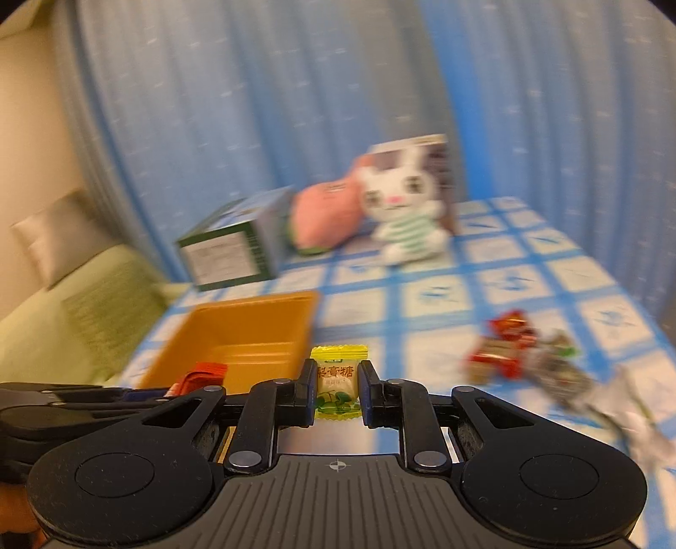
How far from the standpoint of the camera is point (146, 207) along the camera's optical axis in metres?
1.190

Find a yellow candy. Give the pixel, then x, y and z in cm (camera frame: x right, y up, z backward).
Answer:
(338, 380), at (0.1, -3.7, -13.0)

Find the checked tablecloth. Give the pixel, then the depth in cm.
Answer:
[440,296], 42.8 cm

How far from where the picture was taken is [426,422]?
72 mm

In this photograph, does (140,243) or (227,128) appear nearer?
(227,128)

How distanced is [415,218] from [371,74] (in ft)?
1.283

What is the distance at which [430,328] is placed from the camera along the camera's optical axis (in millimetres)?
382

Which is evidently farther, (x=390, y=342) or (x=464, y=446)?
(x=390, y=342)

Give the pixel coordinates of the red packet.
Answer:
(199,376)

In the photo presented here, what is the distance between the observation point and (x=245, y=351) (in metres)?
0.443

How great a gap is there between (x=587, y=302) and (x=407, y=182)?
1.070 feet

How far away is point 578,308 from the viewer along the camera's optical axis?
32.0 cm

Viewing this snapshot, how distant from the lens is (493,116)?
59.8 cm

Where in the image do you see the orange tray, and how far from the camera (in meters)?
[254, 321], 0.436 meters

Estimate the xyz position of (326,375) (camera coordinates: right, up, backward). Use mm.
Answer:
(-4, -35, -132)

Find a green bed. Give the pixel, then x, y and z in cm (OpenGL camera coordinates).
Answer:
(76, 304), at (-101.7, -4.8, -92.2)

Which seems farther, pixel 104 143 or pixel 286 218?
pixel 104 143

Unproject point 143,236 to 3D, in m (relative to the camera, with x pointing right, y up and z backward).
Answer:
(-0.918, 0.264, -1.280)

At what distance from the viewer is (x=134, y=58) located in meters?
0.758

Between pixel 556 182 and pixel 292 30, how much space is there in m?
0.773

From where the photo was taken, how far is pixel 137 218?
1.231m

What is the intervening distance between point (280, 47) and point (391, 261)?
65.0 cm
